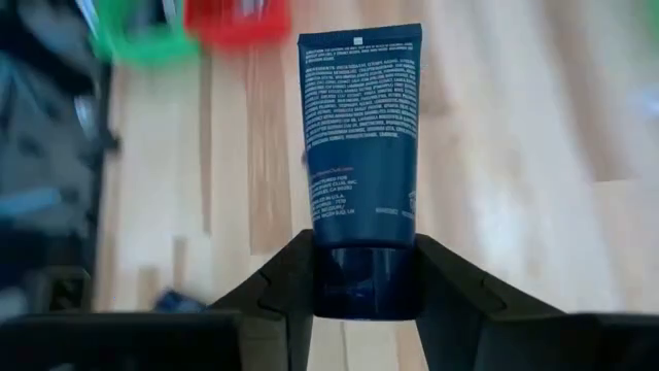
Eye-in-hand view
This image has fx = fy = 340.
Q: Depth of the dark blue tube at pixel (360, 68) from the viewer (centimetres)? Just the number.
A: 10.8
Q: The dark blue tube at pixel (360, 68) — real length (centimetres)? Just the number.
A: 9.1
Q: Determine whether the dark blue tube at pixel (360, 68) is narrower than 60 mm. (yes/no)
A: yes
